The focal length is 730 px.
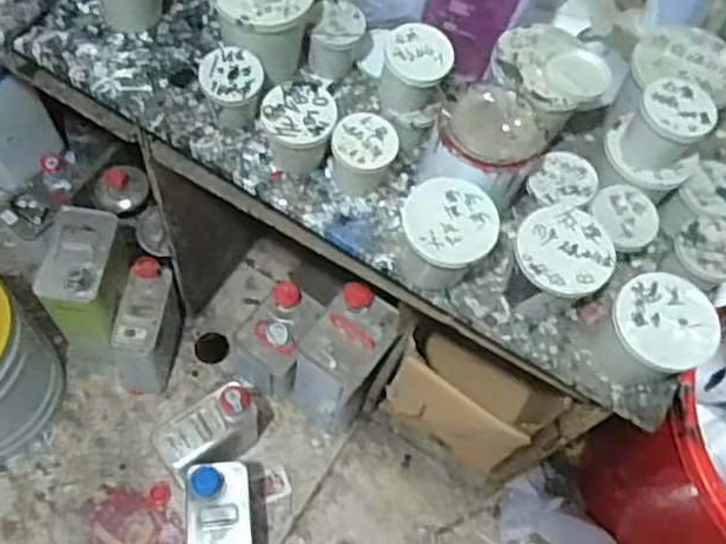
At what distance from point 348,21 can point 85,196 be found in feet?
2.28

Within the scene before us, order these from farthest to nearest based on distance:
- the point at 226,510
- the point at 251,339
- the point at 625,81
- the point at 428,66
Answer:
1. the point at 251,339
2. the point at 226,510
3. the point at 625,81
4. the point at 428,66

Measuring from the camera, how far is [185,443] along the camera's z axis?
1.15 meters

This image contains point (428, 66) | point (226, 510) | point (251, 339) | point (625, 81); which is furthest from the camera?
point (251, 339)

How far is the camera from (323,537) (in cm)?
126.8

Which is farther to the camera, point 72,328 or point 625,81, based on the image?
point 72,328

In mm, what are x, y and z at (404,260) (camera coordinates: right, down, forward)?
(42, -12, 773)

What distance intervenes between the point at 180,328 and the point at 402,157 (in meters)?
0.72

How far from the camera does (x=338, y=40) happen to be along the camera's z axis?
31.57 inches

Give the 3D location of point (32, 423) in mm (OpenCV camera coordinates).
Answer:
(-595, 272, 1278)

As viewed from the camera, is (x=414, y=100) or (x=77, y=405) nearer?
(x=414, y=100)

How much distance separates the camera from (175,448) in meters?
1.14

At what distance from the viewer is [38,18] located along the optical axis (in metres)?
0.83

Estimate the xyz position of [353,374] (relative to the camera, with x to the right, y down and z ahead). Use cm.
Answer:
(-1.7, 15.6, 112.1)

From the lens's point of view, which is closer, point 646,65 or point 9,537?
point 646,65

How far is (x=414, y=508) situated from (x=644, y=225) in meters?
0.77

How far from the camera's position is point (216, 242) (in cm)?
135.6

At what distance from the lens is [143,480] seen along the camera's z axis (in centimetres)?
128.6

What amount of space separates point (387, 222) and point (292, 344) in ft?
1.70

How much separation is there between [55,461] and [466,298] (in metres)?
0.89

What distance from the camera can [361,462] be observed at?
1.34 meters

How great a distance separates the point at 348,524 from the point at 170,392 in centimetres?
40.5

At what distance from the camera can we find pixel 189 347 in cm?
137.5
